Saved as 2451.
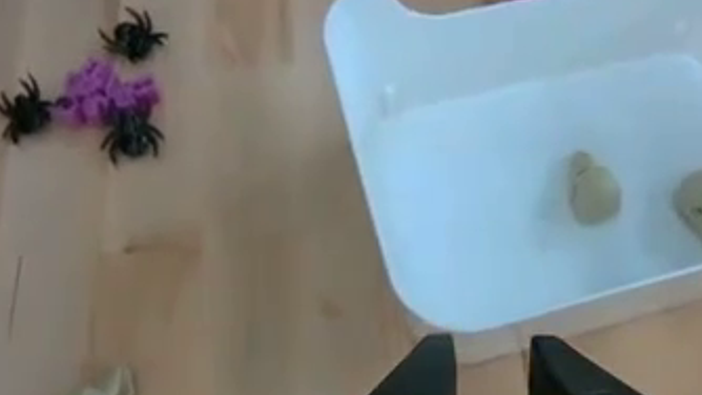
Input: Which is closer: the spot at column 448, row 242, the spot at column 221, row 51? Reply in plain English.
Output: The spot at column 448, row 242 is closest.
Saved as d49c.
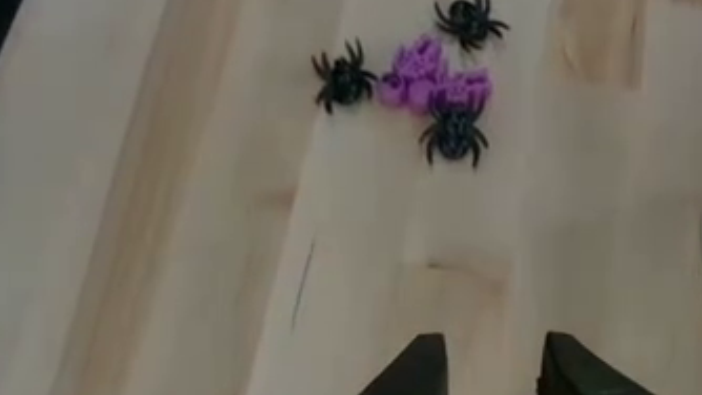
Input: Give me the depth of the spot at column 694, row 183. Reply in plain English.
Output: Around 26.4 cm.
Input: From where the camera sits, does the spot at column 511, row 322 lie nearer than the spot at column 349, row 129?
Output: Yes
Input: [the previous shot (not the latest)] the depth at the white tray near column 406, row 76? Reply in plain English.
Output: I'd say 30.4 cm.
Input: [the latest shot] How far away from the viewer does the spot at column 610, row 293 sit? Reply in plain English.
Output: The depth is 25.0 cm.
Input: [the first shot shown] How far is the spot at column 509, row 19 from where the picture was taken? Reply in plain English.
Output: Approximately 28.8 cm.
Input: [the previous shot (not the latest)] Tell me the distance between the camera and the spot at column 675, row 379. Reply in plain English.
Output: I'd say 26.1 cm.
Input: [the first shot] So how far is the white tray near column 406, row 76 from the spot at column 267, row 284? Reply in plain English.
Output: About 10.8 cm apart.
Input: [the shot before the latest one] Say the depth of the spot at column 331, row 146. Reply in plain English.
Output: The camera is 32.4 cm from the spot at column 331, row 146.
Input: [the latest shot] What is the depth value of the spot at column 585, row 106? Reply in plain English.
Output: 28.2 cm, roughly.
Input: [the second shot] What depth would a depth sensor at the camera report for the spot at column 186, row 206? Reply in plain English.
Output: The camera is 28.2 cm from the spot at column 186, row 206.
